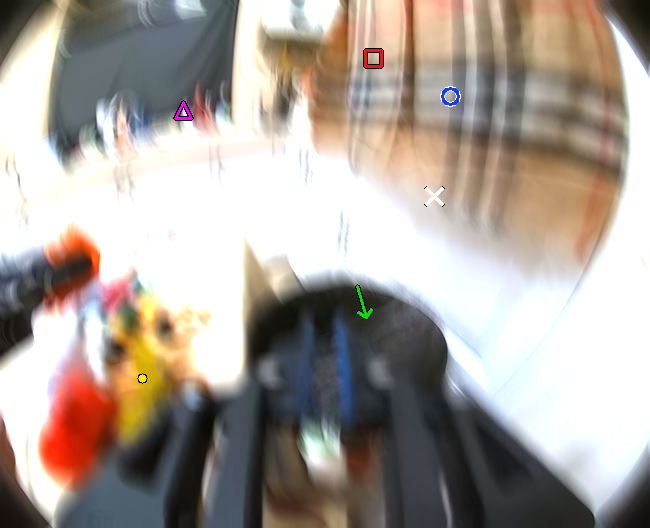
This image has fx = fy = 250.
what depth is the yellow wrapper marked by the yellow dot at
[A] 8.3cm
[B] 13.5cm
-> B
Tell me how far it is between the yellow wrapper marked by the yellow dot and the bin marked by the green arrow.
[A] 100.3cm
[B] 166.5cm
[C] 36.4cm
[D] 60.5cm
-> C
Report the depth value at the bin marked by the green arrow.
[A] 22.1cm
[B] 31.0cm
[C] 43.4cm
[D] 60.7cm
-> C
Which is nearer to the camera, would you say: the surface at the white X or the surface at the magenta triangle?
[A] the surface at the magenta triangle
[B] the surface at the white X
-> B
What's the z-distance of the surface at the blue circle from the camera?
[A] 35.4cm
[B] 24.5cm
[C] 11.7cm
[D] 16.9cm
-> B
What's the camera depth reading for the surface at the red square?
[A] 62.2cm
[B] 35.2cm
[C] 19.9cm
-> B
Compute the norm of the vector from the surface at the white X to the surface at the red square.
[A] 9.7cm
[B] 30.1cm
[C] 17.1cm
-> B
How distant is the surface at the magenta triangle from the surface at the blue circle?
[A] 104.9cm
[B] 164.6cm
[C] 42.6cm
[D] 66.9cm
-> B
